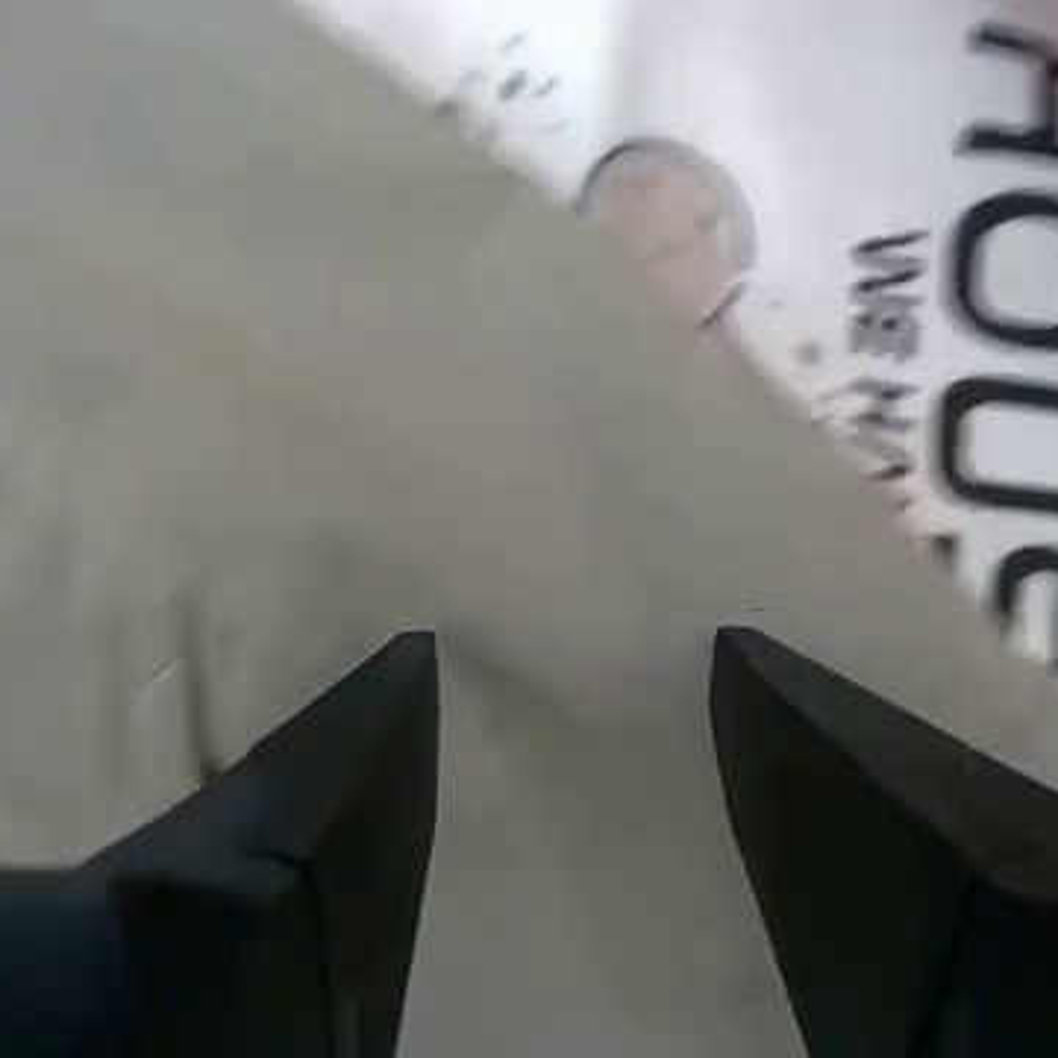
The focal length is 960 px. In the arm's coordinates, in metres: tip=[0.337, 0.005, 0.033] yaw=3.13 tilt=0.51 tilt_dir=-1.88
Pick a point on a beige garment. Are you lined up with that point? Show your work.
Beige garment: at (101, 386)
Spot straight below the gripper: (515, 683)
Gap right in the picture ≈ -0.061 m
Gap up in the picture ≈ 0.042 m
Picture right, in the arm's axes = (cos(yaw), sin(yaw)) = (cos(3.13), sin(3.13)) = (-1.000, 0.012)
Picture up, in the arm's axes = (-sin(yaw), cos(yaw)) = (-0.012, -1.000)
Move = gap right × picture right + gap up × picture up = -0.061 × (-1.000, 0.012) + 0.042 × (-0.012, -1.000) = (0.060, -0.043) m
Goal = tip + move = (0.337, 0.005) + (0.060, -0.043) = (0.397, -0.038) m
Length of the move = √(0.060² + (-0.043)²) = 0.074 m
Lined up (within 0.02 m)? 0.074 ≥ 0.02, so no
